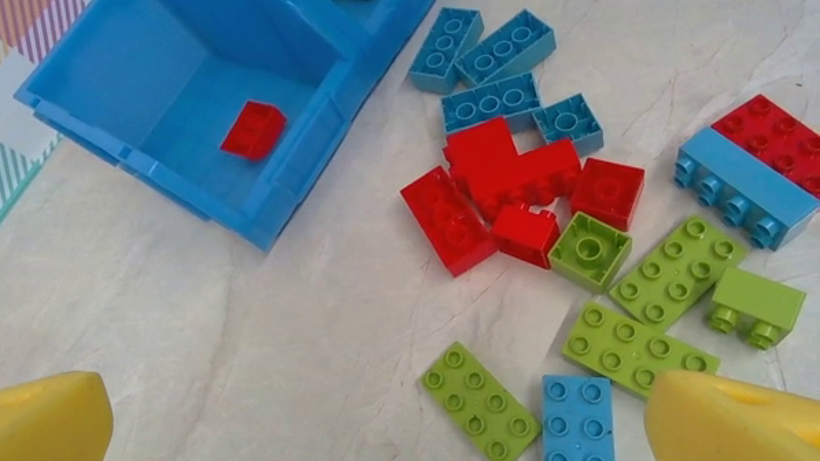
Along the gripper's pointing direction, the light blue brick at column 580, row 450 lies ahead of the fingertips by 10.4 cm.
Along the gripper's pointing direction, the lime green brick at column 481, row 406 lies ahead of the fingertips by 13.8 cm.
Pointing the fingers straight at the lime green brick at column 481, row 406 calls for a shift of 5.7 cm right and 15.2 cm down.
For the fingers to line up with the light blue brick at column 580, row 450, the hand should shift 9.6 cm right.
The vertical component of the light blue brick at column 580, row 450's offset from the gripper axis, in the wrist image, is 14.4 cm down.
